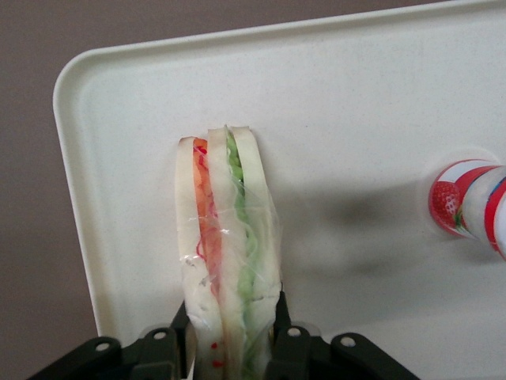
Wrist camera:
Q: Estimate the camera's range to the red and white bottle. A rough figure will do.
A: ~16 cm.
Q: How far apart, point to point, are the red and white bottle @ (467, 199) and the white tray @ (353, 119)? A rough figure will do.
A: ~8 cm.
